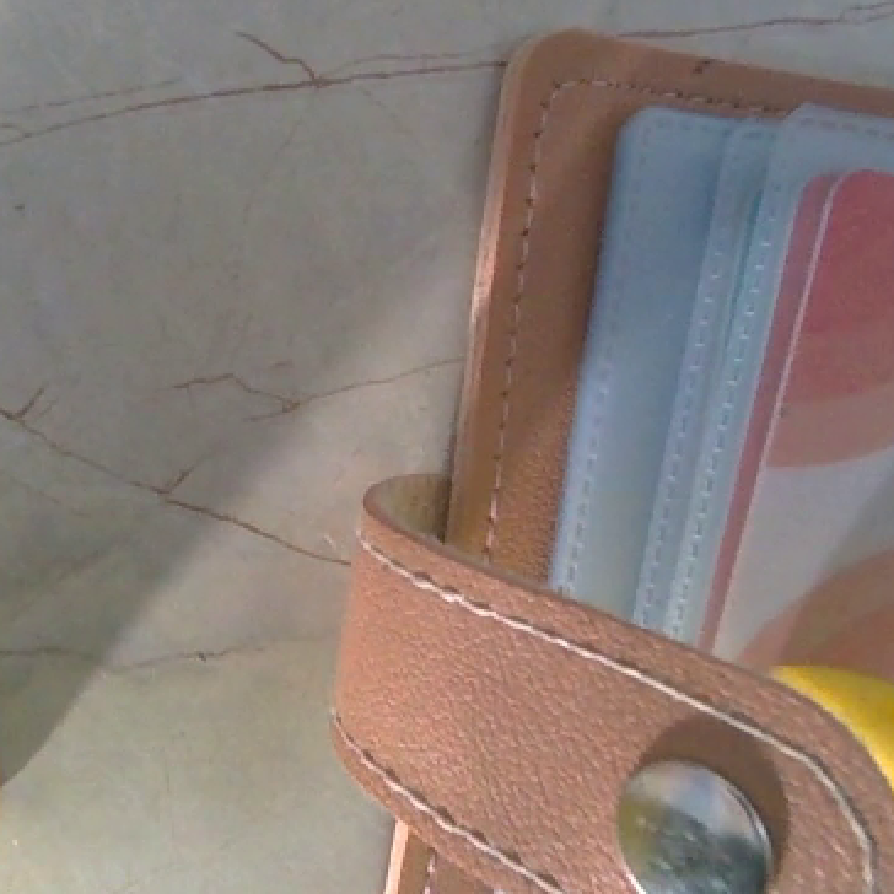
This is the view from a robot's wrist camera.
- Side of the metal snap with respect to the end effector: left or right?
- Right
